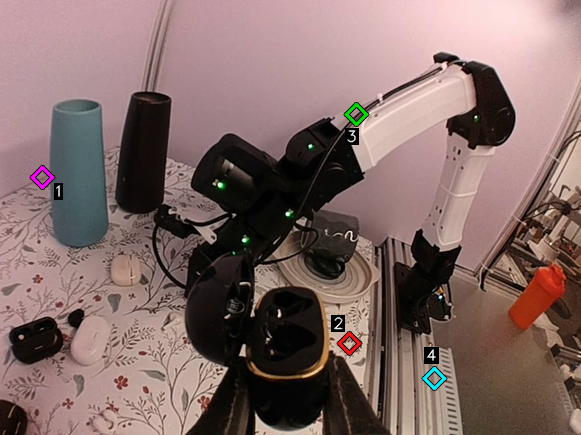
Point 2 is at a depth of 43 centimetres.
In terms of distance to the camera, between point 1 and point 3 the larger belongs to point 1.
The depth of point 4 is 40 centimetres.
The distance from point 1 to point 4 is 83 centimetres.
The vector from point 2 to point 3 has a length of 32 centimetres.
